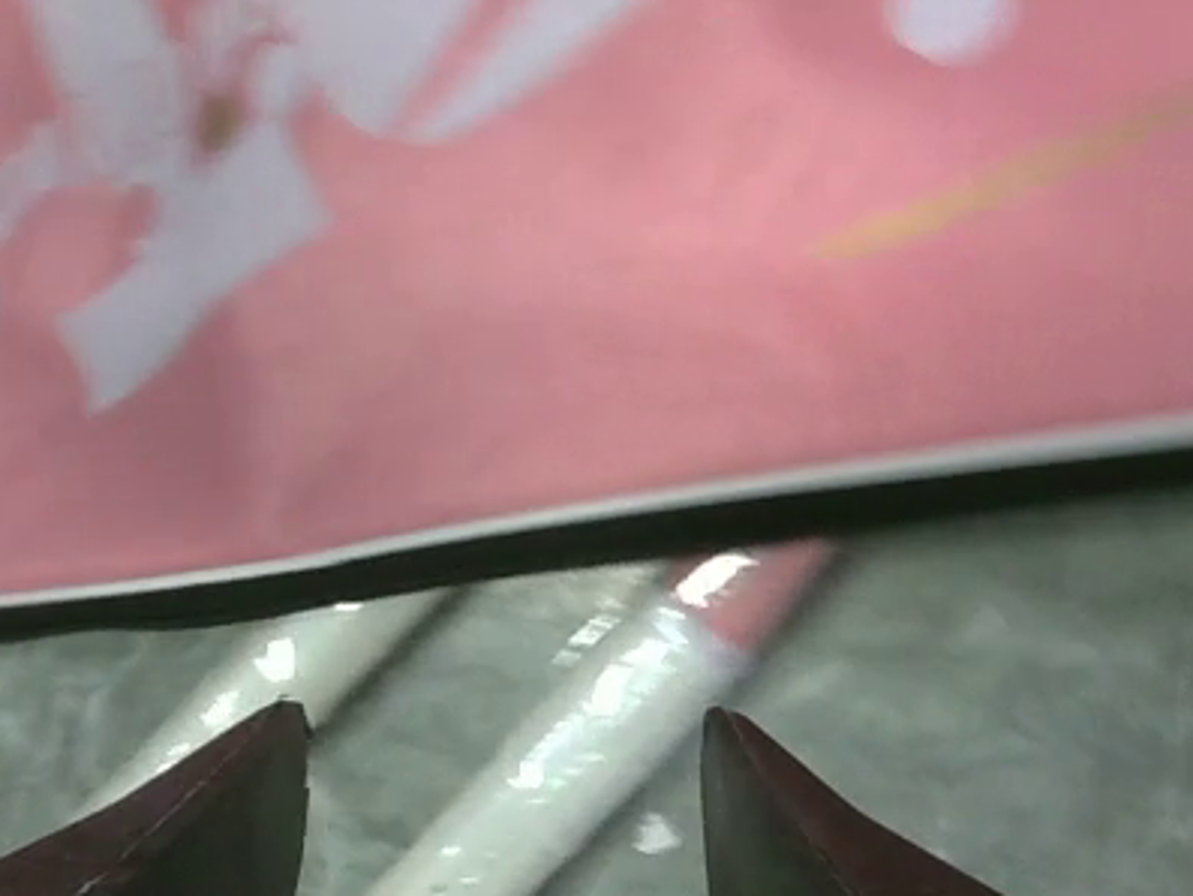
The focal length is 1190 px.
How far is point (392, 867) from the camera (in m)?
0.280
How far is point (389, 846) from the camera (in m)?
0.279
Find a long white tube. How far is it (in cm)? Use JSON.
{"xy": [590, 747], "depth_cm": 22.4}
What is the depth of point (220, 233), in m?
0.234
